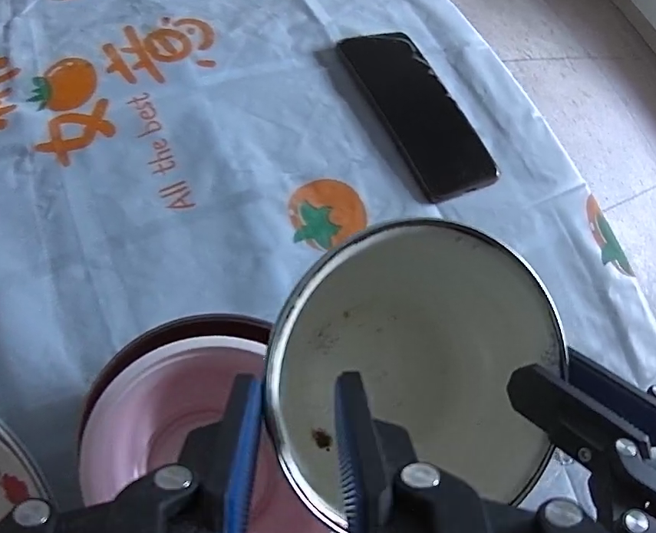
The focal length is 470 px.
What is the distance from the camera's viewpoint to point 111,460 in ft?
0.585

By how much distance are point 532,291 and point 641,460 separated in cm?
7.1

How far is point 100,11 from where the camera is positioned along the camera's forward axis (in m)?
0.330

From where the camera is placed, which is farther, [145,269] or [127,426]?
[145,269]

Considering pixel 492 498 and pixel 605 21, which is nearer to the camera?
pixel 492 498

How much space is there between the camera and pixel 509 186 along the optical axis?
356mm

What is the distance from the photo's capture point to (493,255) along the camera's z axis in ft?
0.520

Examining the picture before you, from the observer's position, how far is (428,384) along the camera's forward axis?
0.179 meters

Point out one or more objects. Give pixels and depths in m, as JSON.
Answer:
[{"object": "white enamel bowl", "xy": [427, 343], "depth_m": 0.179}, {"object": "pink bowl", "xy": [159, 426], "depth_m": 0.207}, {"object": "orange-printed tablecloth", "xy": [6, 243], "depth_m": 0.246}, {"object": "black phone", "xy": [416, 117], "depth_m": 0.349}, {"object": "dark red plate", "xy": [196, 326], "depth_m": 0.202}]

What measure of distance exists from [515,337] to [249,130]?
0.232 meters

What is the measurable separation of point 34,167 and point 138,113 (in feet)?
0.271

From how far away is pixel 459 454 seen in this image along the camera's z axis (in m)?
0.164

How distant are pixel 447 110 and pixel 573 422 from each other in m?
0.293

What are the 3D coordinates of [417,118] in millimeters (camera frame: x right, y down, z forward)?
(70, -115, 349)

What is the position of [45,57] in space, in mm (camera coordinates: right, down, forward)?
(-225, -170, 300)

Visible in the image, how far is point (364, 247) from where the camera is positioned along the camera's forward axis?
0.514ft

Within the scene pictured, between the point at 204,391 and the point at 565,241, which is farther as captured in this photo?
the point at 565,241

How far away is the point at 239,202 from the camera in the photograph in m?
0.294
